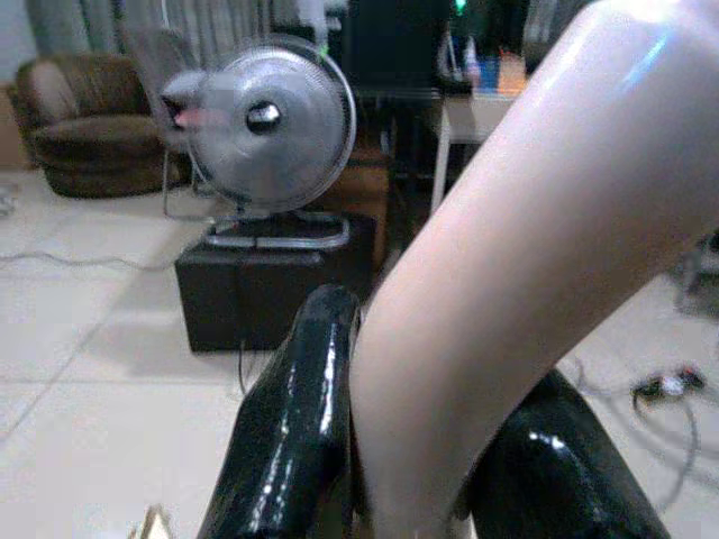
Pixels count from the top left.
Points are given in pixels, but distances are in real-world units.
Q1. Could you work out the distance between the point at (627, 418) and the point at (263, 79)? Roughly is fine.
A1. 115 centimeters

Q2. Give me the depth of the point at (263, 79). Roughly is fine.
A2. 105 centimeters

Q3. Between the point at (276, 71) and the point at (382, 446), which is at greater depth?
A3. The point at (276, 71)

Q4. Where along the depth axis is the point at (281, 39), counting from the camera? Roughly is fine.
A4. 106 centimeters

Q5. What's the depth of the point at (279, 194) in this frame? Roughly is fine.
A5. 109 centimeters

